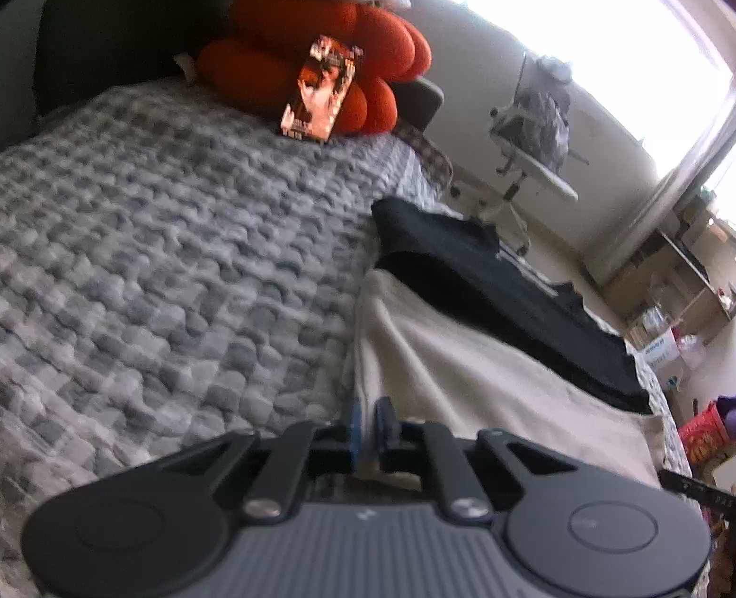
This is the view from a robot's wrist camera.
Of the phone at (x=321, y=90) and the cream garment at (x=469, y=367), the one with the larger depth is the phone.
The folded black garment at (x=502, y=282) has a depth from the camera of 32.2 centimeters.
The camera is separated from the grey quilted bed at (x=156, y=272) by 19.7 centimeters.
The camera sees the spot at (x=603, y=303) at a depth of 208.6 centimeters.
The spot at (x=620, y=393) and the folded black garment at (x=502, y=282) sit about 18.8 centimeters from each other.
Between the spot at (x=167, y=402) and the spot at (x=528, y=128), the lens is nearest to the spot at (x=167, y=402).
